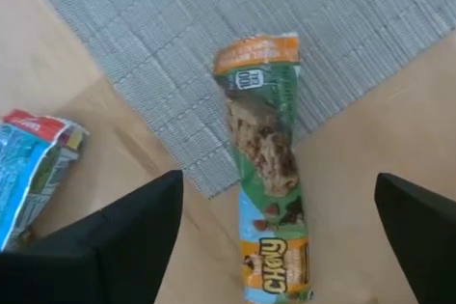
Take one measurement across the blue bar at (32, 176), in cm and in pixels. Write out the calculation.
Physical span ≈ 6.3 cm
Edges: (19, 244), (44, 116)
Span in pixels = √((44 − 19)² + (244 − 116)²) = 130 px
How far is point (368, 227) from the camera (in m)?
0.15
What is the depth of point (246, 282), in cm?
14.6
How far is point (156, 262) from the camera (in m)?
0.08
